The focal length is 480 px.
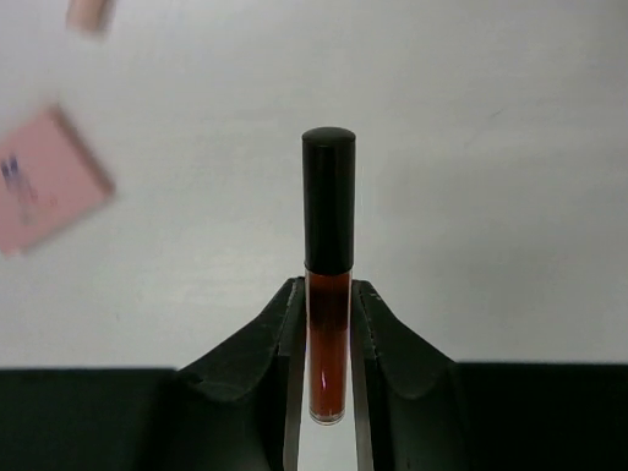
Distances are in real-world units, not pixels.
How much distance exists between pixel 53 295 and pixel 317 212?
0.693 ft

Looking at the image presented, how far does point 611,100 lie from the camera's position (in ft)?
0.67

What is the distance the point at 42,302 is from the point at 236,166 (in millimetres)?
141

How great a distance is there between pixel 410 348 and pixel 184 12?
18.6cm

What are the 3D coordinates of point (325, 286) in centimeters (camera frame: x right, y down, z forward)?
(0.3, 1.4, 13.5)

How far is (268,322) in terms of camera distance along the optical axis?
4.21 inches

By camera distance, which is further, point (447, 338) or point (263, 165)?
point (447, 338)

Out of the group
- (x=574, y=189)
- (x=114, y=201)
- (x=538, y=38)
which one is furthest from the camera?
(x=114, y=201)

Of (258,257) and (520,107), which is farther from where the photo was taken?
(258,257)

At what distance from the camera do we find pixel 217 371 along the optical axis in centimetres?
8.0

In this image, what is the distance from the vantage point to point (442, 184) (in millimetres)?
226

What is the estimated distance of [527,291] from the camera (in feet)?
0.79

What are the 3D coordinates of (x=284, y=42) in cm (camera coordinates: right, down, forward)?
(-1.3, -8.6, 21.1)

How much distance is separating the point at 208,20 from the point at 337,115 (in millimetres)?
71

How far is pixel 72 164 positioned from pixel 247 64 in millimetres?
98

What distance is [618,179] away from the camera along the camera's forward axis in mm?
216

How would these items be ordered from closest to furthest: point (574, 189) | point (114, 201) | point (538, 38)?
point (538, 38) < point (574, 189) < point (114, 201)

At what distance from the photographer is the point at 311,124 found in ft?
0.73

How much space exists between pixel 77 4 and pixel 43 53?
2.9 cm

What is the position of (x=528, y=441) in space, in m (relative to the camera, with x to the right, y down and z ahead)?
(0.014, 0.013, 0.030)

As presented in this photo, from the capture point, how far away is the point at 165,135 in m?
0.23

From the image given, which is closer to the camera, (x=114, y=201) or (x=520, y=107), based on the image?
(x=520, y=107)

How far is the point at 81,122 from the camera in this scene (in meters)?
0.23
